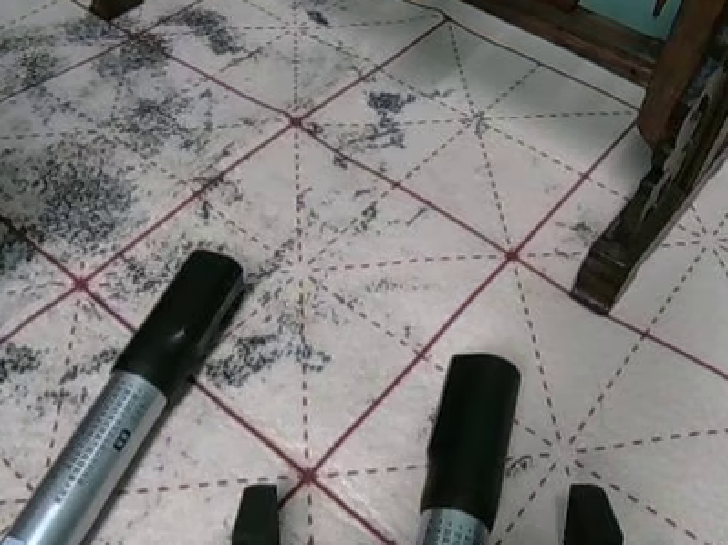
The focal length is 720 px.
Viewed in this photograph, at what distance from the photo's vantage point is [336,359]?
0.216 m

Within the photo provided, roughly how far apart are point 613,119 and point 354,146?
0.105 metres

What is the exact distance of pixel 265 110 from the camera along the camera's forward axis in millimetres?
286

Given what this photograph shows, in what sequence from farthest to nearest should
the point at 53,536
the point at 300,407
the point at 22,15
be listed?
the point at 22,15 > the point at 300,407 > the point at 53,536

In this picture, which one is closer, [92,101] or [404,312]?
[404,312]

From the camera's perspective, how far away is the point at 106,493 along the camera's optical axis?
0.184 metres

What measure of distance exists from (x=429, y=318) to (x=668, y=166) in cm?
8.3

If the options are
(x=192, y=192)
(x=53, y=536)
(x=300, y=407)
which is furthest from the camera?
(x=192, y=192)

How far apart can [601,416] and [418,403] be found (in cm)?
5.3

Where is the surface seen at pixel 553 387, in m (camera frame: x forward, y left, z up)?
(0.209, -0.056, -0.034)

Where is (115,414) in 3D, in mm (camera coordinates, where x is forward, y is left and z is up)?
(189, 65, -37)

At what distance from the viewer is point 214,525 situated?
0.609ft

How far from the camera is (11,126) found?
281 mm

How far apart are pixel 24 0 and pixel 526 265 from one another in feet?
0.861

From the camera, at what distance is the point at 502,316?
22.5 cm

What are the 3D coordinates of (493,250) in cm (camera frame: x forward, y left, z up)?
(24.1, -4.4, 0.7)

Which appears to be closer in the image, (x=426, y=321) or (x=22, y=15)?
(x=426, y=321)

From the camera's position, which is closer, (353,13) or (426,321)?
(426,321)

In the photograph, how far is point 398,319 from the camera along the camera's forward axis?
0.224m

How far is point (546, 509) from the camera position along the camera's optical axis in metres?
0.186

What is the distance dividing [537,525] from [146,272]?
0.471 feet

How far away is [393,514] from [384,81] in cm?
18.2

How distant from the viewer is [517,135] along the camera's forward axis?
277 mm
